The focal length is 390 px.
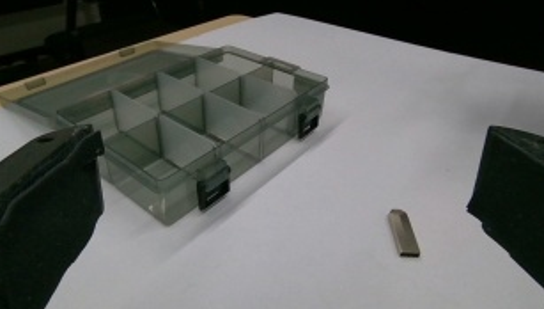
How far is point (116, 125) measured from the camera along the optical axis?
338mm

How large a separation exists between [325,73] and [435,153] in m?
0.178

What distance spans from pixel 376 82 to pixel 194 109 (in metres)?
0.231

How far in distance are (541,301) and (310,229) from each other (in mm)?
134

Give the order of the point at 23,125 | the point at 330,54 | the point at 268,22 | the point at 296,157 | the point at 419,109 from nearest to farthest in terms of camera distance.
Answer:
the point at 296,157 → the point at 23,125 → the point at 419,109 → the point at 330,54 → the point at 268,22

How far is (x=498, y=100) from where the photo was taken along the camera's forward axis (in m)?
0.422

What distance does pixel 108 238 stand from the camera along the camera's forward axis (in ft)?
0.794

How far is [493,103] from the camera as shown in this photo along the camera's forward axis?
1.367 feet

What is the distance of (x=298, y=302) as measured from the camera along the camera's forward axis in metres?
0.213

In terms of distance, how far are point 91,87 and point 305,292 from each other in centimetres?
31.4

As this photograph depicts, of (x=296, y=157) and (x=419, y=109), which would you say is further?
(x=419, y=109)

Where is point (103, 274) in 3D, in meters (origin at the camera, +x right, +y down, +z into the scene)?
(-0.097, 0.069, 0.221)

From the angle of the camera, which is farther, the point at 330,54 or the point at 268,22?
the point at 268,22

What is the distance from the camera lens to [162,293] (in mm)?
213

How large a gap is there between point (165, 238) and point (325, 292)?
10.3 centimetres

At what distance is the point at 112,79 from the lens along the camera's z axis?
0.419 meters

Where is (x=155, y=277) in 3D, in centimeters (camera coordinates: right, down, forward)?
(-6.7, 7.0, 22.1)

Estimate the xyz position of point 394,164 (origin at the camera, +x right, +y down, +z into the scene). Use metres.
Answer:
(0.101, 0.008, 0.321)

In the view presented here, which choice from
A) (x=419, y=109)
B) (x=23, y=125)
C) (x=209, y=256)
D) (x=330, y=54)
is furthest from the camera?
(x=330, y=54)

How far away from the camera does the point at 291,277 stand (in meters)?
0.226

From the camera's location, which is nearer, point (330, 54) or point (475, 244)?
point (475, 244)

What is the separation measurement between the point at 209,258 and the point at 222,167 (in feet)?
0.194

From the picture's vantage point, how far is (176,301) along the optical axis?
0.690 ft
